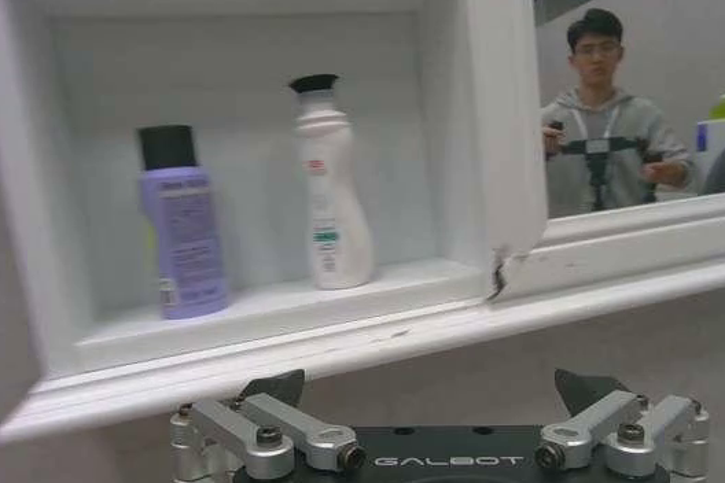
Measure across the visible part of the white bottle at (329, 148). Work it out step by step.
Actual span ≈ 14.8 cm
Endpoints: (321, 74), (345, 287)
Apparent span = √((345 - 321)² + (287 - 74)²) = 214 px
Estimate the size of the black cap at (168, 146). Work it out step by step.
Actual span ≈ 3.0 cm
Endpoints: (141, 148), (192, 145)
Apparent span = √((192 - 141)² + (148 - 145)²) = 51 px
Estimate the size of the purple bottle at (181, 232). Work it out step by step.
Actual span ≈ 12.1 cm
Endpoints: (164, 127), (196, 316)
Apparent span = √((196 - 164)² + (316 - 127)²) = 192 px
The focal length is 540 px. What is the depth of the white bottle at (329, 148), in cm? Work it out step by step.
Distance from the camera = focal length × actual span / apparent span = 540 × 14.8 / 214 = 37.3 cm
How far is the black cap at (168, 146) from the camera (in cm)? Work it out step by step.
Distance from the camera = focal length × actual span / apparent span = 540 × 3.0 / 51 = 31.8 cm
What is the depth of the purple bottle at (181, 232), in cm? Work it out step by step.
Distance from the camera = focal length × actual span / apparent span = 540 × 12.1 / 192 = 34.0 cm
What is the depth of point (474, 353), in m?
0.50
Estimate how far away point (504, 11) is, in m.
0.35
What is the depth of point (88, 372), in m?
0.31
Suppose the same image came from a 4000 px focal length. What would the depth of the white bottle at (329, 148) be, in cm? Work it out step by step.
Distance from the camera = focal length × actual span / apparent span = 4000 × 14.8 / 214 = 276.6 cm
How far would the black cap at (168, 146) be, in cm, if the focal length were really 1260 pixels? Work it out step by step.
Distance from the camera = focal length × actual span / apparent span = 1260 × 3.0 / 51 = 74.1 cm
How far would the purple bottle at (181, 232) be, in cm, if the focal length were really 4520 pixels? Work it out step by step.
Distance from the camera = focal length × actual span / apparent span = 4520 × 12.1 / 192 = 284.9 cm
